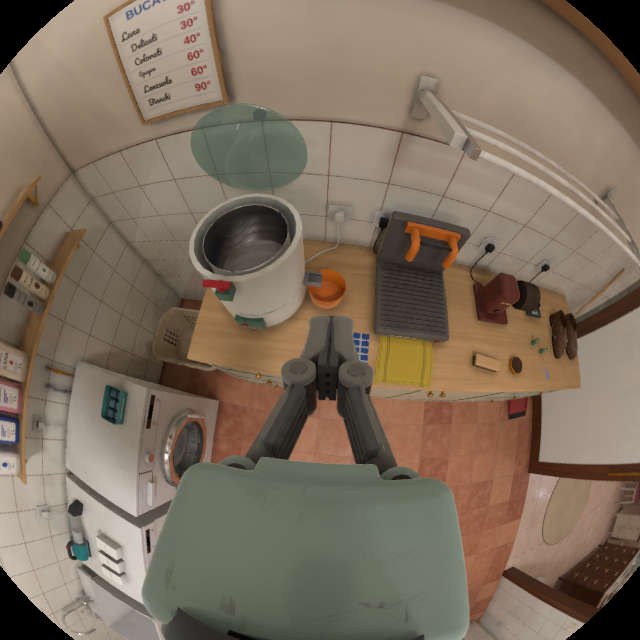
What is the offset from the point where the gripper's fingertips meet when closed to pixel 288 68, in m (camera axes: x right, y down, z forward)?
(-0.085, -0.643, 0.234)

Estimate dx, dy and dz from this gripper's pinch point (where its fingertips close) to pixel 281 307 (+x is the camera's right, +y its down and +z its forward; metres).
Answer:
(-0.130, -0.055, 0.641)

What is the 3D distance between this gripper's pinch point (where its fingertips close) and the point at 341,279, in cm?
76.9

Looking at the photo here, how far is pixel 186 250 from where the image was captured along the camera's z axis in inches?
46.59

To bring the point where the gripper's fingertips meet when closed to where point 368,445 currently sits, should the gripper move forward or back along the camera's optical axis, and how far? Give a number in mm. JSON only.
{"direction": "back", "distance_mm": 66}

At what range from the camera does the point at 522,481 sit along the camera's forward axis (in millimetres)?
1280

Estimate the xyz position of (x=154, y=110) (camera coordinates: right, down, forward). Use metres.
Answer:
(-0.508, -0.643, 0.419)

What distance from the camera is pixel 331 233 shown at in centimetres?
97.8

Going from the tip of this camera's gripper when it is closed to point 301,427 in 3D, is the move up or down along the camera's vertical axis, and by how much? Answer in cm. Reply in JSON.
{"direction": "down", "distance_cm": 3.1}

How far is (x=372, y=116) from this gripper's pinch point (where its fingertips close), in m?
0.682

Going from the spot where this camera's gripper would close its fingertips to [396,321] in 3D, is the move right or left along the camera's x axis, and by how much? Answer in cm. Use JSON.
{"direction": "right", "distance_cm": 26.9}

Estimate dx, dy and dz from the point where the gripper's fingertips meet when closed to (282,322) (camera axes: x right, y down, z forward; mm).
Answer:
(-144, -5, 751)

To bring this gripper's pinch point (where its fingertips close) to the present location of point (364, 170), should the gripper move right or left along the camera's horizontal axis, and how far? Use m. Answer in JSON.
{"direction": "right", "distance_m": 0.135}

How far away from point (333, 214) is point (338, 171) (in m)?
0.196

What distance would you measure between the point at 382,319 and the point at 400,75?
0.772 metres

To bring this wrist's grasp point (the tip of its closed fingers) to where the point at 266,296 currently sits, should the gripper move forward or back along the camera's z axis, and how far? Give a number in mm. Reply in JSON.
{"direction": "forward", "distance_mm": 531}

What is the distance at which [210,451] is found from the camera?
4.573ft

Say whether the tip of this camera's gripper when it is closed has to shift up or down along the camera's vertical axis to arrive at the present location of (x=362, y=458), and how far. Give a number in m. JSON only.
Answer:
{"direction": "down", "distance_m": 0.033}

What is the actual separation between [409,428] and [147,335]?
1976mm

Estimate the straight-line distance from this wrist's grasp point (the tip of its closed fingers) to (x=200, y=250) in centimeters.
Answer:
67.7
